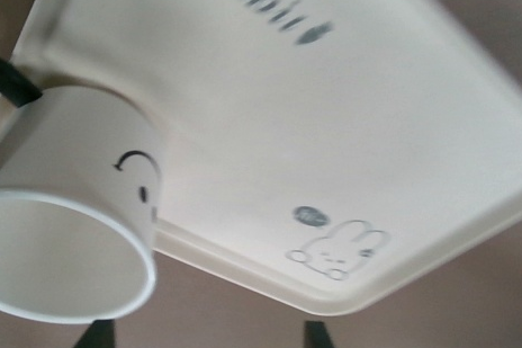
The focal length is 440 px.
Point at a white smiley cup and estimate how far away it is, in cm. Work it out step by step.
Location: (45, 239)
Opposite edges: (29, 317), (41, 91)
Apparent span = sqrt((41 - 29)**2 + (317 - 91)**2) = 226 px
Real span ~ 11.1 cm
Depth = focal length * real span / apparent span = 440 * 11.1 / 226 = 21.6 cm
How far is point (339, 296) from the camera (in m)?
0.354
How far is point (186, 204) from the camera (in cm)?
28.0
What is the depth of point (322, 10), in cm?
19.4
